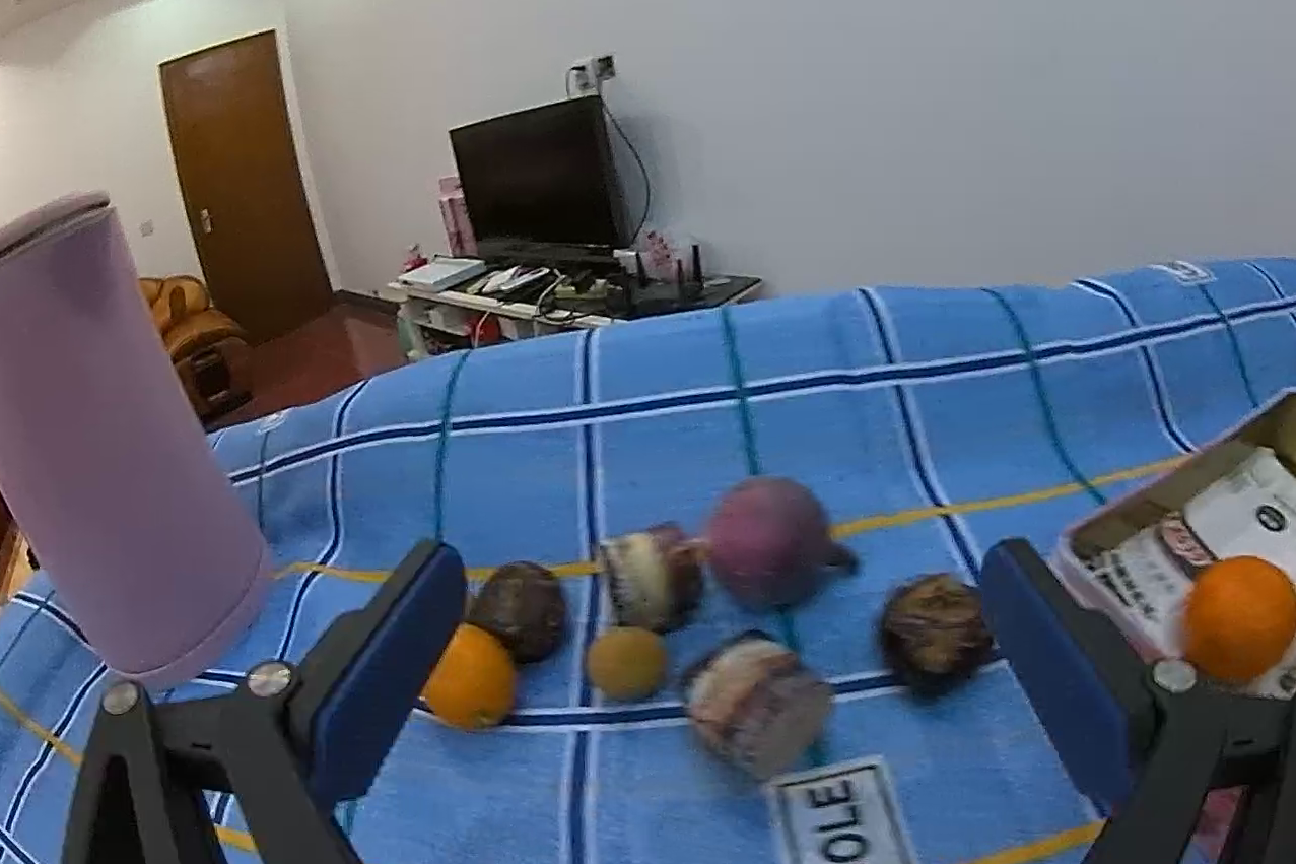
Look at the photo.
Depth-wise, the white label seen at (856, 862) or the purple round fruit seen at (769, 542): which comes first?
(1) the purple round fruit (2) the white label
(2) the white label

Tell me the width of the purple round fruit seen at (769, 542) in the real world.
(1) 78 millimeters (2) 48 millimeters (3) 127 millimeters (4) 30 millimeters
(2) 48 millimeters

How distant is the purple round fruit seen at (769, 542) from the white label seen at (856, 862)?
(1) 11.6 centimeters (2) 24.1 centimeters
(1) 11.6 centimeters

